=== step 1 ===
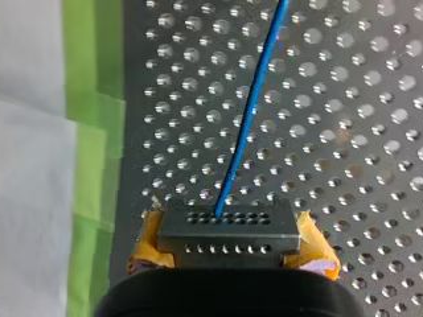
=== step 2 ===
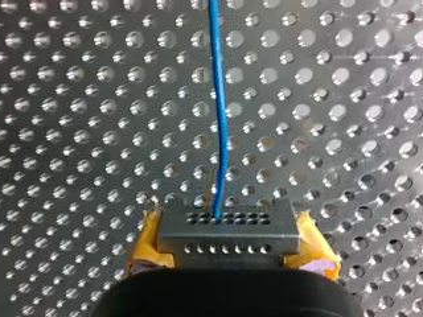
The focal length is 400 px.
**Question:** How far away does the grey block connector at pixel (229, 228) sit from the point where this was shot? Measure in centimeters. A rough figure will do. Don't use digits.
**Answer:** eleven centimetres

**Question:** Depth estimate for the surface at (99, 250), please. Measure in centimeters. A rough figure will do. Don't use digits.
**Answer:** twenty-eight centimetres

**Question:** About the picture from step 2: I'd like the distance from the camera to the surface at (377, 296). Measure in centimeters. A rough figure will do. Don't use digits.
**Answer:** twenty-five centimetres

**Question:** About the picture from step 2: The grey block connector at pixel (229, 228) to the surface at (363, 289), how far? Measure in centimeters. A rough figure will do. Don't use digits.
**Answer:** eighteen centimetres

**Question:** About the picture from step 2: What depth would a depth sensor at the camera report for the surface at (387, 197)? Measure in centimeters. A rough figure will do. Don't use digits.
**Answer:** twenty-three centimetres

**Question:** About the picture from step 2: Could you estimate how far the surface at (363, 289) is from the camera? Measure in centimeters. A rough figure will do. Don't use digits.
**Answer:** twenty-five centimetres

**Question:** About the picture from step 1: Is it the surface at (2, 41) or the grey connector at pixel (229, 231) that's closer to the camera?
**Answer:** the grey connector at pixel (229, 231)

